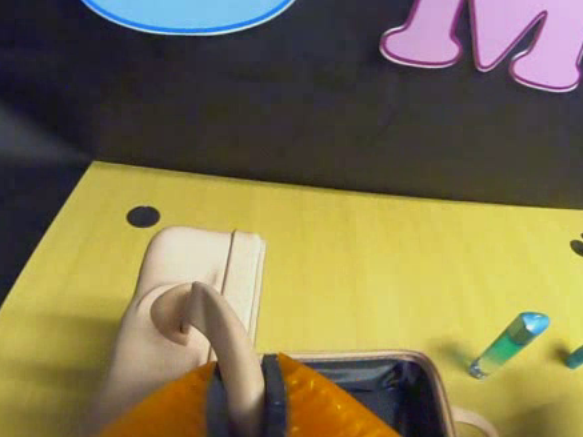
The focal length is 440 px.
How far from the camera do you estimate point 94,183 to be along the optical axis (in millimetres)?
691

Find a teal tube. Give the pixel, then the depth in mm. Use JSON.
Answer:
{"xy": [507, 343], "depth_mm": 465}

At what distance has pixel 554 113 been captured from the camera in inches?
22.87

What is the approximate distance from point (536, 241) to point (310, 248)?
1.521 feet

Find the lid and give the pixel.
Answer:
(196, 303)

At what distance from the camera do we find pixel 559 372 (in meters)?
0.52

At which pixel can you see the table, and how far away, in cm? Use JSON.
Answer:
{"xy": [358, 265], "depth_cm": 65.0}

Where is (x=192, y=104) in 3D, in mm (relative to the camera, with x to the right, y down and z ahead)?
(-140, -183, 574)

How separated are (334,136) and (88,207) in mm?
416

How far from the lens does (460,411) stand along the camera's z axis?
1.555 ft

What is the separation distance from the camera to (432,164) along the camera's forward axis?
26.61 inches

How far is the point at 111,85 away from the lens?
0.54 m

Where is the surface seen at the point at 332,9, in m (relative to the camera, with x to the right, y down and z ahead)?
(0.055, -0.280, 0.453)

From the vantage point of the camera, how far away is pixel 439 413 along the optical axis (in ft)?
1.27

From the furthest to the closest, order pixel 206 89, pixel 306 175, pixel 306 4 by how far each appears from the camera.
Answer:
pixel 306 175
pixel 206 89
pixel 306 4

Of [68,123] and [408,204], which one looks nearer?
[68,123]

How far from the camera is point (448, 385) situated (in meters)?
0.51

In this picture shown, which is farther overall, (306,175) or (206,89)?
(306,175)

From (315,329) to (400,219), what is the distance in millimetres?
301

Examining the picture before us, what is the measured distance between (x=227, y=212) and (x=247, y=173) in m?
0.08
